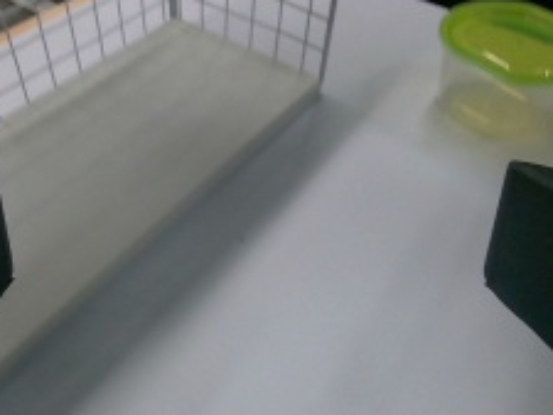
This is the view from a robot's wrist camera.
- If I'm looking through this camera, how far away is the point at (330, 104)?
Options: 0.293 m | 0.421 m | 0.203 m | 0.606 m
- 0.421 m
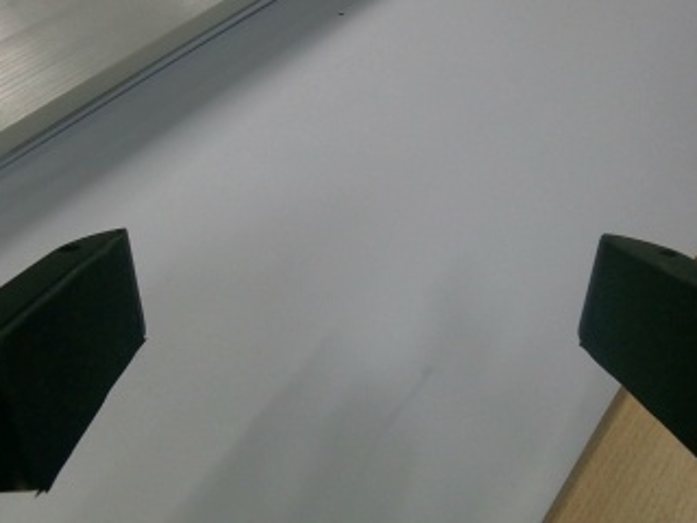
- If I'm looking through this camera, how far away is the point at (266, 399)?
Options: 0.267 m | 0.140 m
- 0.140 m
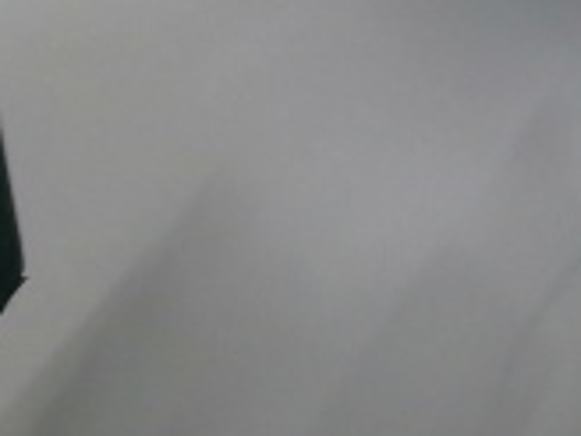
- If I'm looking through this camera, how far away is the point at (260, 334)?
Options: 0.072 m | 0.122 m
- 0.122 m
